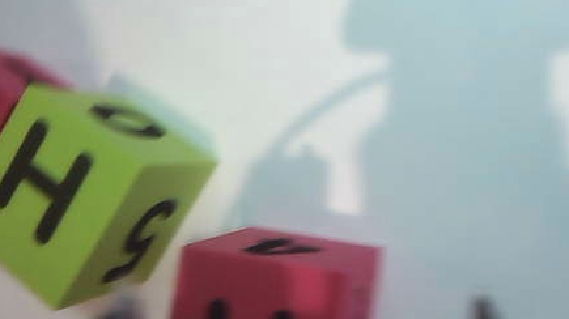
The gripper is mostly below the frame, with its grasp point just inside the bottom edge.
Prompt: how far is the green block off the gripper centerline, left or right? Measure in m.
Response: left 0.076 m

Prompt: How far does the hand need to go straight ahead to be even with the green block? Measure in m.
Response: 0.074 m

